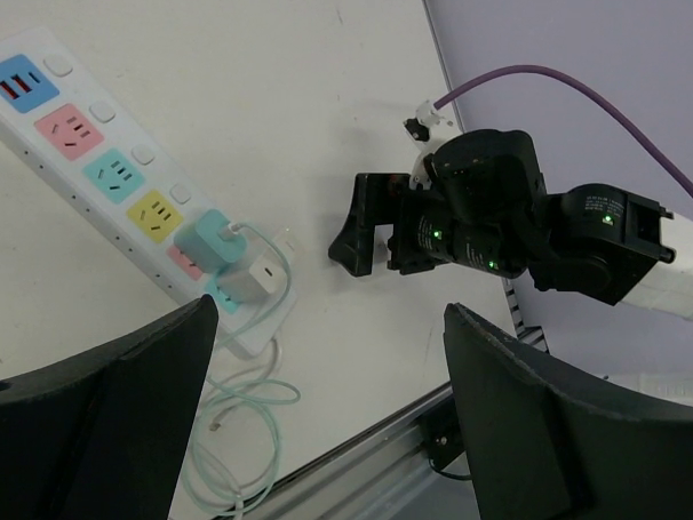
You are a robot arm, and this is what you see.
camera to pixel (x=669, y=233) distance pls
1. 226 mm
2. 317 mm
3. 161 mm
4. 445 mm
2.
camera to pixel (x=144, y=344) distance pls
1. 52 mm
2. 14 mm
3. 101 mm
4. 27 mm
3.
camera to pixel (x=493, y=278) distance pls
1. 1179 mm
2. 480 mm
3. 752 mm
3.
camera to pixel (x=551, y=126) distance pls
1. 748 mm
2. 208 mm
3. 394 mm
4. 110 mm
1.
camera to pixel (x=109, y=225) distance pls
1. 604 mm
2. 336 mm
2.
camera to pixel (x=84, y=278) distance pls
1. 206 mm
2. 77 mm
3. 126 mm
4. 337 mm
4.
